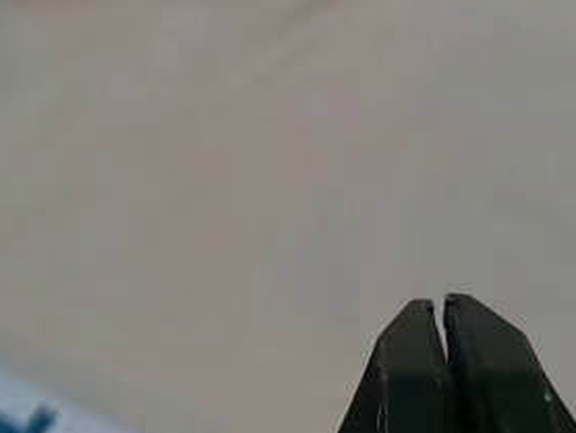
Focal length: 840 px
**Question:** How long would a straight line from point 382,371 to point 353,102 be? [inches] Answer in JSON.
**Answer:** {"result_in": 9.5}

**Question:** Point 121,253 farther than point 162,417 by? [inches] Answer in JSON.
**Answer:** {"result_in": 1.8}

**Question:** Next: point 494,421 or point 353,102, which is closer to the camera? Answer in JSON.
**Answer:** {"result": "point 494,421"}

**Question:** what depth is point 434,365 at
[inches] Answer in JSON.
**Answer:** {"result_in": 3.3}

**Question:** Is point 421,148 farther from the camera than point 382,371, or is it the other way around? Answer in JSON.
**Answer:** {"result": "point 421,148"}

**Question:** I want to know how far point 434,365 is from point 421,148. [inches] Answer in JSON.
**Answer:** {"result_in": 8.3}

